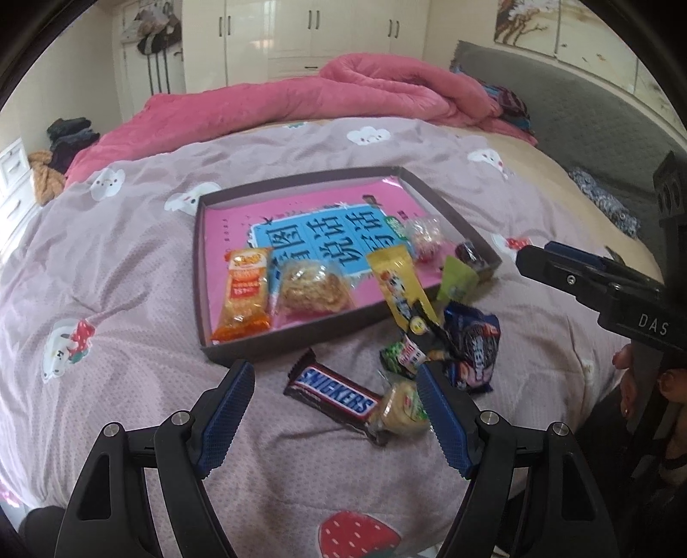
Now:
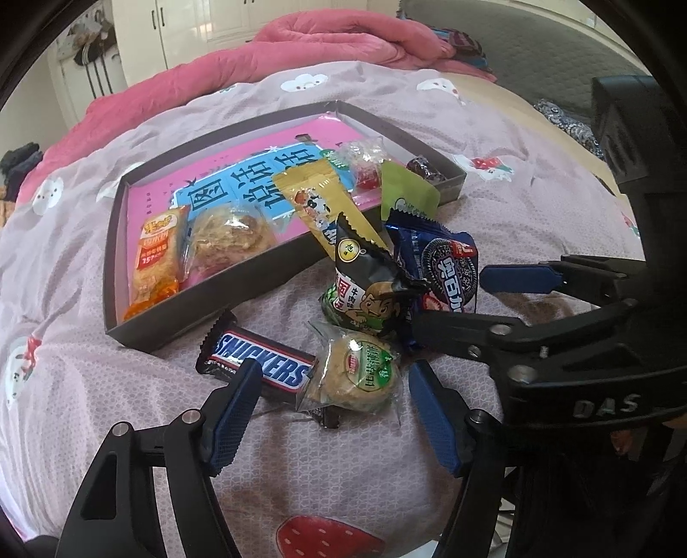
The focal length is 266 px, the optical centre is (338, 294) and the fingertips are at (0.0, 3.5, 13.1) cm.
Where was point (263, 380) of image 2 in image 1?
[337, 406]
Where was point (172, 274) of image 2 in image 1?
[264, 310]
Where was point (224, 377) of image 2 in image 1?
[304, 399]
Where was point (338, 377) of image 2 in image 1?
[397, 410]
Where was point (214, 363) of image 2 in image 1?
[299, 389]
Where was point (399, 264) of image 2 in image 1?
[449, 339]
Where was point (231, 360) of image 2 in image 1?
[313, 388]
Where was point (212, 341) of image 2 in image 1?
[298, 372]
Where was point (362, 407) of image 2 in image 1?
[406, 433]
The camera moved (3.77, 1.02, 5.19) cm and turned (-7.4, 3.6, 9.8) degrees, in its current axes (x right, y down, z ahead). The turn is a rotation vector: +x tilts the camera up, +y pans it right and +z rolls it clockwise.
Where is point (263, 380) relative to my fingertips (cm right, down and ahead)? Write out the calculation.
Same point in image 1: (337, 406)
Lens distortion: too large to triangulate
Depth ≈ 12.5 cm
Right of the camera ≈ -3.7 cm
Down from the camera ≈ 4.4 cm
Offset = (right, down, depth) - fingertips = (-3.7, 4.4, 12.5) - (0.0, 3.5, 13.1) = (-3.7, 0.9, -0.6) cm
Is that point where the fingertips would close? maybe
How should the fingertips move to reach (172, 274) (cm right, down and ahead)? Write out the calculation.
Same point in image 1: (264, 310)
Lens distortion: too large to triangulate
Depth ≈ 14.7 cm
Right of the camera ≈ -10.7 cm
Down from the camera ≈ -1.2 cm
Offset = (right, down, depth) - fingertips = (-10.7, -1.2, 14.7) - (0.0, 3.5, 13.1) = (-10.7, -4.7, 1.6) cm
Is that point where the fingertips would close? no
